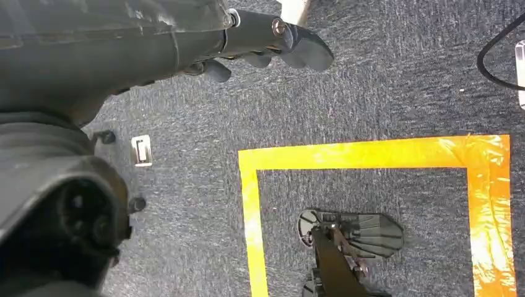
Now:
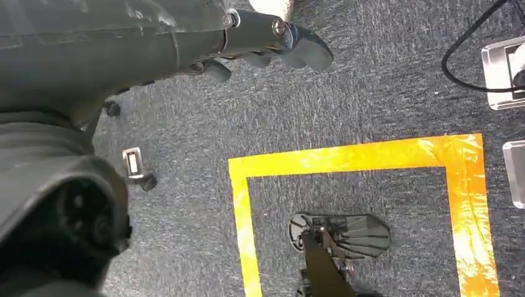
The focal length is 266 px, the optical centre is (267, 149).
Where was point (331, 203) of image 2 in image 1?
[343, 200]
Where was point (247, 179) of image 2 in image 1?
[257, 171]
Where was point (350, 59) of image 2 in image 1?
[371, 51]
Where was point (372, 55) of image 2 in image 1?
[394, 48]
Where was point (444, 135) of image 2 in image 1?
[468, 135]
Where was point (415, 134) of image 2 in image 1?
[435, 133]
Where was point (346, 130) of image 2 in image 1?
[362, 125]
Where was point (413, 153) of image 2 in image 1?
[432, 152]
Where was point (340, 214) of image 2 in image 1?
[352, 212]
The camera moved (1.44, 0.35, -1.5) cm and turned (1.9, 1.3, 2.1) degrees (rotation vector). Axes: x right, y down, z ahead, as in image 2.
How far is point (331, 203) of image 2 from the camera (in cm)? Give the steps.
Match in image 1: (343, 200)
Lens distortion: small
With the camera's turn undone = (343, 200) rotated by (-1.9, -1.3, -2.1) degrees = (339, 206)
Shift in x = 339 - 331 = 8 px, too small to triangulate
Depth by eye ≈ 61.3 cm
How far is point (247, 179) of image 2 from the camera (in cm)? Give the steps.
Match in image 1: (257, 171)
Lens distortion: small
With the camera's turn undone = (257, 171) rotated by (-1.9, -1.3, -2.1) degrees = (252, 180)
Shift in x = 252 - 247 = 5 px, too small to triangulate
Depth by eye ≈ 73.7 cm
